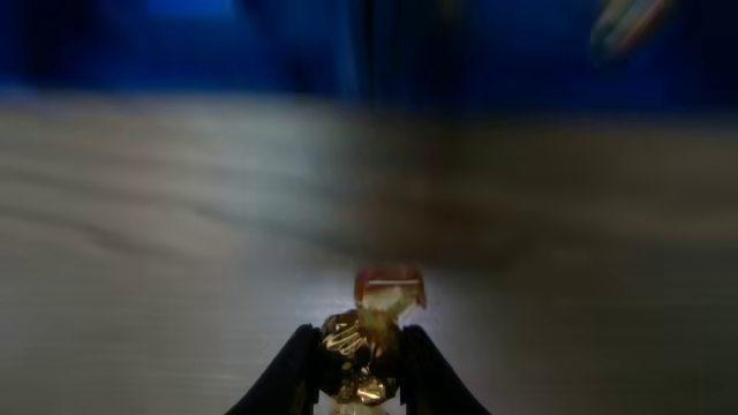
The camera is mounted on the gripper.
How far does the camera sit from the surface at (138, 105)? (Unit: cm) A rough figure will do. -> about 13 cm
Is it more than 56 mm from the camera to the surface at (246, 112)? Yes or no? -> yes
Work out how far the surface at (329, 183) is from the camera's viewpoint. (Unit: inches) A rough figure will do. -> about 5 in
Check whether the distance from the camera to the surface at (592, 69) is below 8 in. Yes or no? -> yes
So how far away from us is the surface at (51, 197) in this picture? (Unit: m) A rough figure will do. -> about 0.14 m
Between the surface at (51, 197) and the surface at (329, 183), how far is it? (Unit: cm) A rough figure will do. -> about 10 cm
